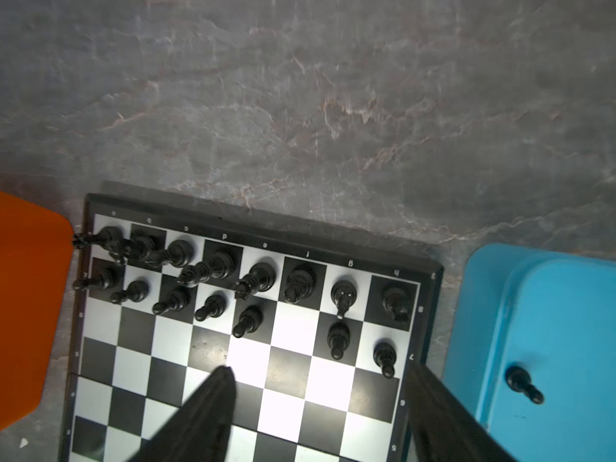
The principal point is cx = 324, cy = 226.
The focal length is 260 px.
Measured from the camera, what are the coordinates of the black pawn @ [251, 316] along x right, y down, z forward? Please use cm.
[-4.7, 5.8, 18.3]
